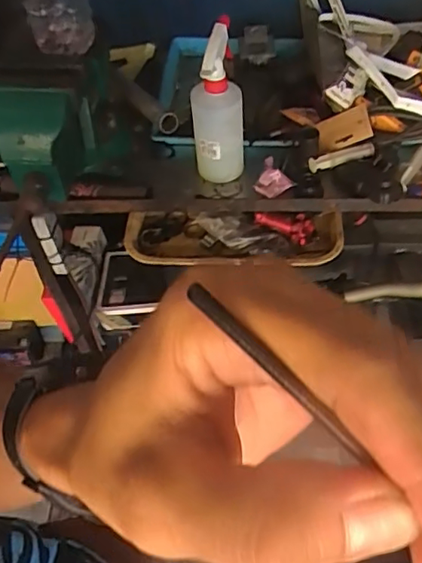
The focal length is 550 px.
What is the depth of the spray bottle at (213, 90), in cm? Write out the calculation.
Endpoints: (214, 24), (231, 181)
Physical span ≈ 22.7 cm
Apparent span = √((231 − 214)² + (181 − 24)²) = 158 px
Distance from the camera = focal length × physical span ÷ apparent span = 550 × 22.7 ÷ 158 = 79.0 cm
